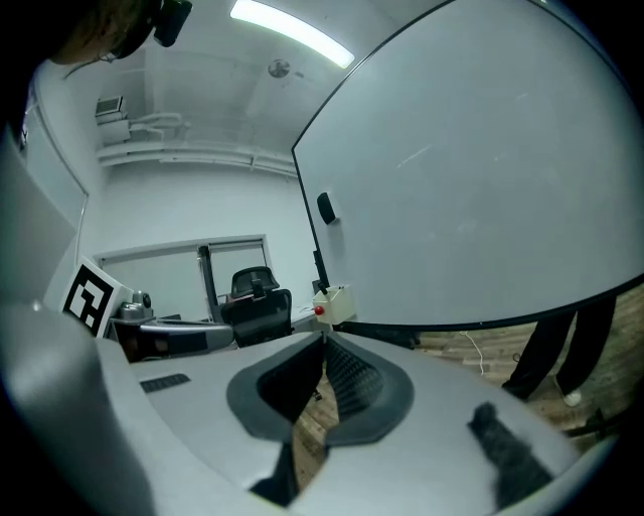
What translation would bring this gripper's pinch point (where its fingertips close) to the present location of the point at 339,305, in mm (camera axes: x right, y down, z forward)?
(54, 104, 370)

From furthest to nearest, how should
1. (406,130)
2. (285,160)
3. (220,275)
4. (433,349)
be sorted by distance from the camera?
(285,160) > (220,275) > (433,349) > (406,130)

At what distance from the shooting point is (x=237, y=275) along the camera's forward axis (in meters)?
0.95

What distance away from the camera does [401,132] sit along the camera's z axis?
30.0 cm

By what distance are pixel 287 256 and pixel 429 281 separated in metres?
2.02

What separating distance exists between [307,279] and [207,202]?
1.77 metres

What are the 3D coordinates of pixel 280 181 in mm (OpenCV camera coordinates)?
(-761, -1279, 2367)

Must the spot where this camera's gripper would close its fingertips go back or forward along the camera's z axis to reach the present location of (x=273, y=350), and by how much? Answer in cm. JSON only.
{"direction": "back", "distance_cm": 3.3}

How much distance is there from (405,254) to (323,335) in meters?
0.33

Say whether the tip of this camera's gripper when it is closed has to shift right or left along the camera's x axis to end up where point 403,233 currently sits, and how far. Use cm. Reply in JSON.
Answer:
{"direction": "right", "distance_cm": 20.3}

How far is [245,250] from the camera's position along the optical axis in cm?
195.2

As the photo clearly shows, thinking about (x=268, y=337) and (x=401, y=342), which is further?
(x=401, y=342)

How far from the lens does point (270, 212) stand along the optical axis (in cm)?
215.5

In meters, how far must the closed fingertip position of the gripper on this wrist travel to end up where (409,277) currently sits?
0.34

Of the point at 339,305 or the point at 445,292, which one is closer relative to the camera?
the point at 445,292

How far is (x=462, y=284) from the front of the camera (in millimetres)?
261

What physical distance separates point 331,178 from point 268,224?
1805mm

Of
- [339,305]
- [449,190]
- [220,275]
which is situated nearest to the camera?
[449,190]

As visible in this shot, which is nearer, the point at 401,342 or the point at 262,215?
the point at 401,342

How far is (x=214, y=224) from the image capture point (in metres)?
1.64

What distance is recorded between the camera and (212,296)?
1.58m

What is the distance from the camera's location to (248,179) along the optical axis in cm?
201.1

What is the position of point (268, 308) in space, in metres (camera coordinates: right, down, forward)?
(-0.419, 0.380, 1.049)

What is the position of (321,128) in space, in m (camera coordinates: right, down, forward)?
(-0.015, -0.527, 0.512)

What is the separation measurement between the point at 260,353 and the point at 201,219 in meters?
2.17

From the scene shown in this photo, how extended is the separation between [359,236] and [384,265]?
11.9 centimetres

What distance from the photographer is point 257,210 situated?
6.661 feet
